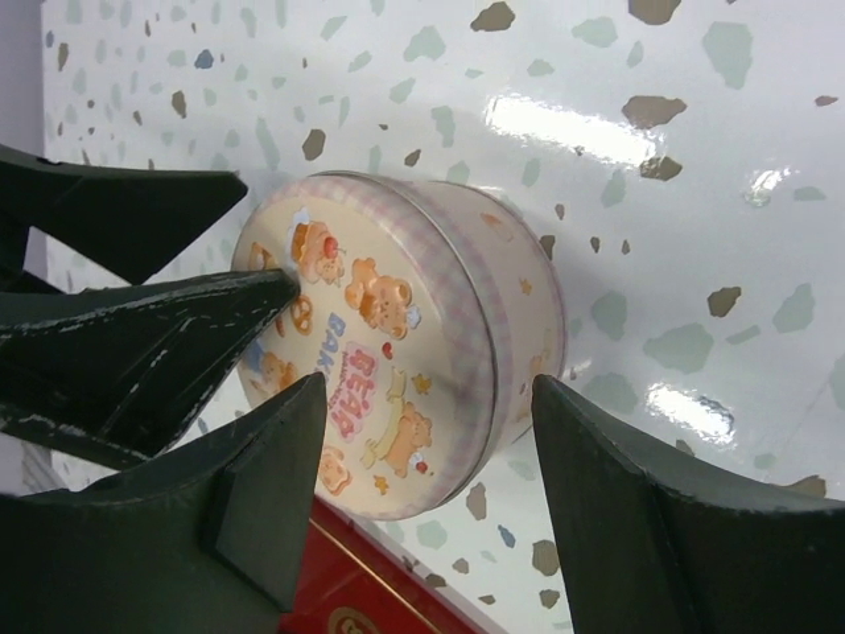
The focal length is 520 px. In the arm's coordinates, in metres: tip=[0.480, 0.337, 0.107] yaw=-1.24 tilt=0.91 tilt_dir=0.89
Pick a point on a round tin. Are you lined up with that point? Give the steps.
Round tin: pixel (427, 313)
Where the gripper would land if lowered vertically: (455, 377)
Gap right in the picture ≈ -0.009 m
Gap up in the picture ≈ 0.020 m
Picture right, in the arm's axes = (cos(yaw), sin(yaw)) = (cos(-1.24), sin(-1.24)) = (0.325, -0.946)
Picture up, in the arm's axes = (-sin(yaw), cos(yaw)) = (0.946, 0.325)
Move = gap right × picture right + gap up × picture up = -0.009 × (0.325, -0.946) + 0.020 × (0.946, 0.325) = (0.016, 0.015) m
New position = tip + move = (0.480, 0.337) + (0.016, 0.015) = (0.496, 0.352) m
Length of the move = √(0.016² + 0.015²) = 0.022 m
Lined up (within 0.02 m)? 0.022 ≥ 0.02, so no
